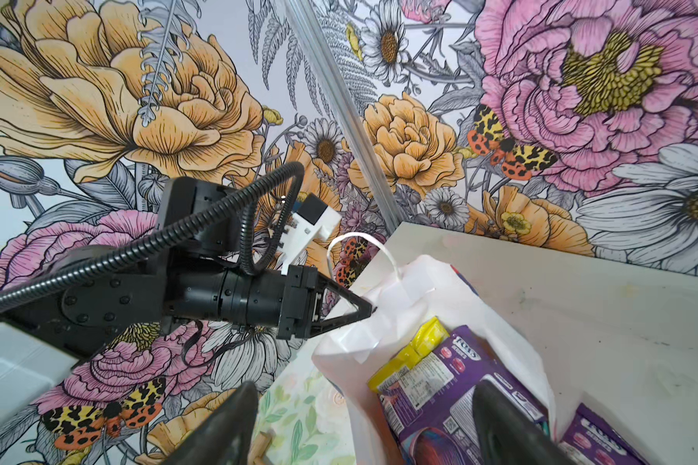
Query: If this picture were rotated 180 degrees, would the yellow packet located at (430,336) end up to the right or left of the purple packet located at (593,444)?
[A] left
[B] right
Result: [B]
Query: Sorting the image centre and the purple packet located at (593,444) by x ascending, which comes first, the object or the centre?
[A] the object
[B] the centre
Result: [B]
